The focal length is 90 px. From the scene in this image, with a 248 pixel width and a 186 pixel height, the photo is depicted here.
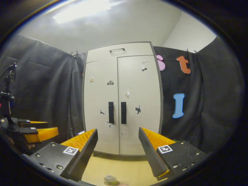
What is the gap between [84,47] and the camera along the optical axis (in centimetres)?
181.3

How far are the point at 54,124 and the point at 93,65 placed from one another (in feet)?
2.419

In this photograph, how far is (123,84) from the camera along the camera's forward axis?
1.645 feet

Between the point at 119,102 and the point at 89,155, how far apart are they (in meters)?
0.417

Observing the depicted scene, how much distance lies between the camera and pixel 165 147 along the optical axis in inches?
2.59

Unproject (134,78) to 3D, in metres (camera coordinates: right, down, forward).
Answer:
(0.067, -0.100, 0.498)

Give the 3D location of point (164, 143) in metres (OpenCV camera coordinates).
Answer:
(0.056, 0.076, 0.081)

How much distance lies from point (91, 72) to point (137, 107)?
0.406 m

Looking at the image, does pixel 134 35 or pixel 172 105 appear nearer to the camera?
pixel 172 105

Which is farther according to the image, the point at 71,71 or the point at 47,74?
the point at 71,71

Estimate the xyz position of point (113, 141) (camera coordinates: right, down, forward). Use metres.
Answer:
(-0.063, 0.368, 0.464)

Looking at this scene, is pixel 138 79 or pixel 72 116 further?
pixel 72 116

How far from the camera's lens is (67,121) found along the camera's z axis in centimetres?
77.0

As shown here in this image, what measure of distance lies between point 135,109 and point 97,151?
49.2 centimetres

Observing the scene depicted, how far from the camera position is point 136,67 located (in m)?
0.506

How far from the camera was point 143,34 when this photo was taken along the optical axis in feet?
5.144

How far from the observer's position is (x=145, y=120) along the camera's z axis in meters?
0.462

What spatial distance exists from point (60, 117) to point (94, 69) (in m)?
0.686

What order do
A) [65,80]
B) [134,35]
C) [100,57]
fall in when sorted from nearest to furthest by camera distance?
[100,57] < [65,80] < [134,35]

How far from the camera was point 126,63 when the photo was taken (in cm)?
51.8

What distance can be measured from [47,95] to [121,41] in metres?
2.227

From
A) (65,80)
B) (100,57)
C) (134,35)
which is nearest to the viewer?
(100,57)

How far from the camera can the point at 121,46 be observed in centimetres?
55.0
